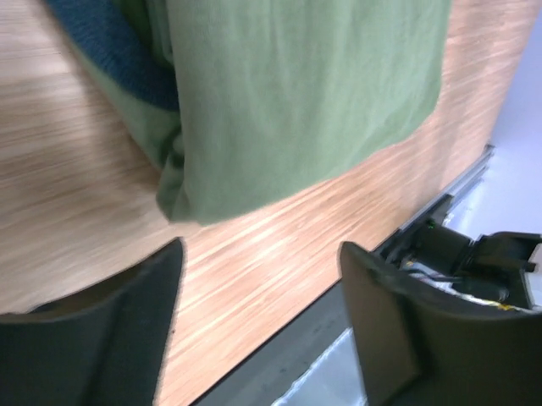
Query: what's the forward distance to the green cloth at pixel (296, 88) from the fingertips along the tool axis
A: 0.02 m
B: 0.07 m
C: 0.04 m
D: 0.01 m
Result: C
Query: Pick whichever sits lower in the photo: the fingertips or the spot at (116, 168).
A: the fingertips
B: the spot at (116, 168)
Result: A
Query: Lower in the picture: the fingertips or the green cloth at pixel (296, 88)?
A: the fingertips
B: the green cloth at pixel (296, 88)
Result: A
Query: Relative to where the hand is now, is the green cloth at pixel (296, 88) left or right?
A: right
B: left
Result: A
